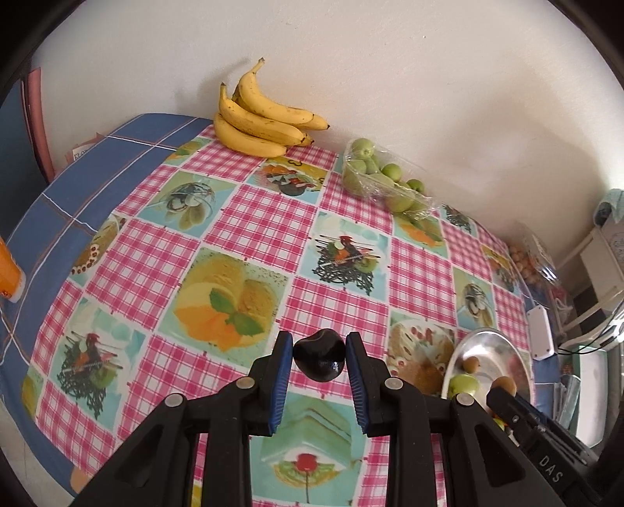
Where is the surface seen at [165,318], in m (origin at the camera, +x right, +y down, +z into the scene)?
(-0.157, 0.045, 0.212)

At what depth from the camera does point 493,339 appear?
284mm

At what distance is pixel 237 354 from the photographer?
217mm

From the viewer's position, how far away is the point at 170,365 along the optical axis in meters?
0.190

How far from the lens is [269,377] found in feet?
0.250

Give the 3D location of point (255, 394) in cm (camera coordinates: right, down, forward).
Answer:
(-2.0, 3.9, 7.0)

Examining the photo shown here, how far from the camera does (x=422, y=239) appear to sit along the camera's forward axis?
38.2cm

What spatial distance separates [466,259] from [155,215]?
1.730 ft

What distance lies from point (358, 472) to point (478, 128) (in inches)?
23.63

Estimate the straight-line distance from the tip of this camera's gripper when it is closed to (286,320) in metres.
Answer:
0.125

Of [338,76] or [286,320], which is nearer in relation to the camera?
[286,320]

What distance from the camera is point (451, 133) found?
0.370 metres

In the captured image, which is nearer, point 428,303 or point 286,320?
point 286,320

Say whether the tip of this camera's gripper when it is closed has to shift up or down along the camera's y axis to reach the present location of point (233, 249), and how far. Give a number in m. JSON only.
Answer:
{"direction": "up", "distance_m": 0.065}

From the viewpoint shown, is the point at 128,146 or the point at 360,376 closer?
the point at 360,376

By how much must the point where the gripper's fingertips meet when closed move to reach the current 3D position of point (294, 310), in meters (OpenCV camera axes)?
(-0.023, 0.004, 0.129)

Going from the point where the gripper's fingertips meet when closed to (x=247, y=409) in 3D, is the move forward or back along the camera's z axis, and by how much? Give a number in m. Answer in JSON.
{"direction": "back", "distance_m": 0.065}

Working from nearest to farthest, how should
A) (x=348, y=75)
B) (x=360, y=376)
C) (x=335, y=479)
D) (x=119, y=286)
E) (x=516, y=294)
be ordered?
(x=360, y=376), (x=335, y=479), (x=119, y=286), (x=348, y=75), (x=516, y=294)

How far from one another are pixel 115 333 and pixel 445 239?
529mm

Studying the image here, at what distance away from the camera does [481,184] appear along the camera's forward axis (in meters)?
0.431

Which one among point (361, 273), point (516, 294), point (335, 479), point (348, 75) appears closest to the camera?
point (335, 479)

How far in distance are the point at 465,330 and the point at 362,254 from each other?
198 millimetres

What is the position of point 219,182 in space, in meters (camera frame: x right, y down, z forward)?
(-0.148, -0.142, 0.328)

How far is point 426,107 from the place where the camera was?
347mm

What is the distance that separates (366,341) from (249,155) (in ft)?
1.195

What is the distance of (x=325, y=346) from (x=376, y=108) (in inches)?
18.09

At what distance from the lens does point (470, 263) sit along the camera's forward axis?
393 mm
